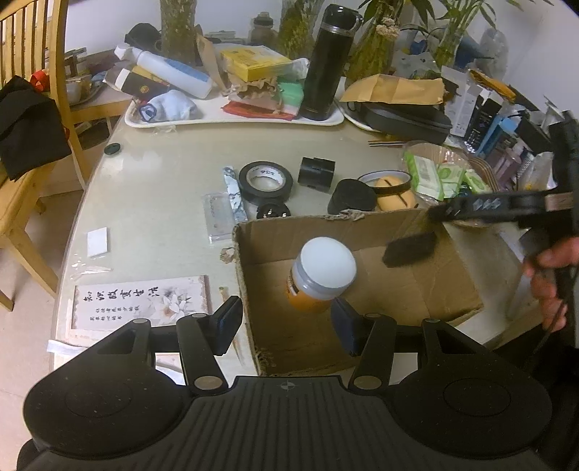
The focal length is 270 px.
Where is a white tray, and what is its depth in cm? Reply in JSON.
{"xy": [210, 107], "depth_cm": 45.8}
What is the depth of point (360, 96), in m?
0.439
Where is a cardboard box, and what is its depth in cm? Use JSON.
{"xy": [290, 341], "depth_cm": 24.4}
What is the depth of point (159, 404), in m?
0.048
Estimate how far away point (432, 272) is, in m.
0.285
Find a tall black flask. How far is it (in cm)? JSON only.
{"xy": [340, 21], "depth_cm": 32.5}
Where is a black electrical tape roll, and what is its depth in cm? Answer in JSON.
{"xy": [272, 170], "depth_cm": 36.2}
